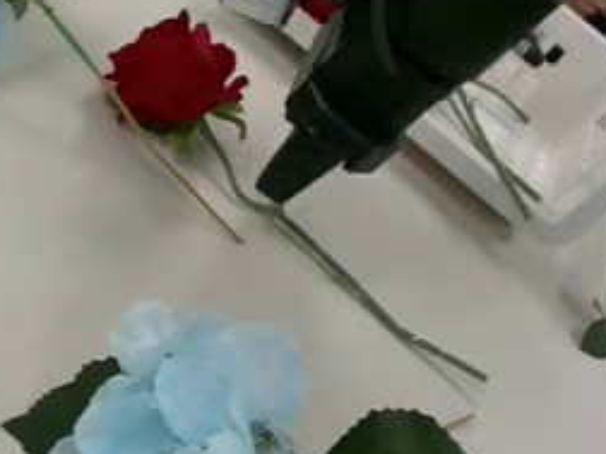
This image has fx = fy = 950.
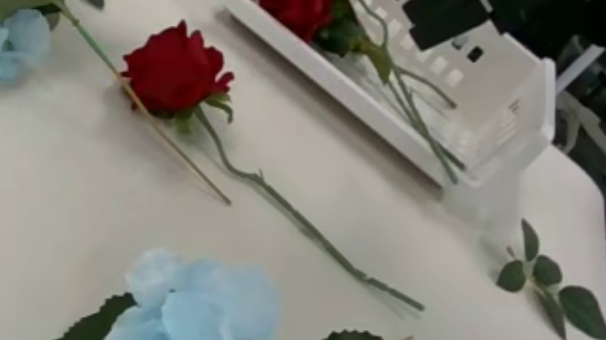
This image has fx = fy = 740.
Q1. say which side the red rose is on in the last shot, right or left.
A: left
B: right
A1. A

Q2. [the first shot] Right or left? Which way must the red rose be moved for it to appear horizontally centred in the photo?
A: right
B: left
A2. A

